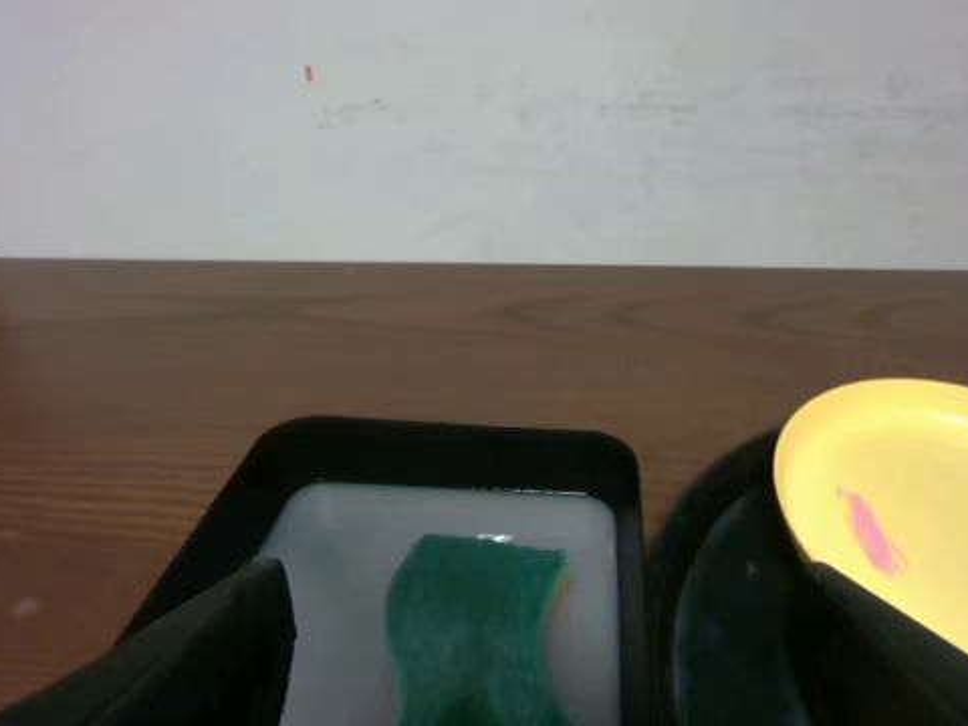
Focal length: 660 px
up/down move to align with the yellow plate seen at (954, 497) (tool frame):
13cm down.
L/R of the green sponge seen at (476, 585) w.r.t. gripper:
Left.
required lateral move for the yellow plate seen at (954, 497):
Right.
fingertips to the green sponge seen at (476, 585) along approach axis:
12cm.
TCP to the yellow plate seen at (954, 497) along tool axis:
20cm.
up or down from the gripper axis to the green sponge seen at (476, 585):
Down.
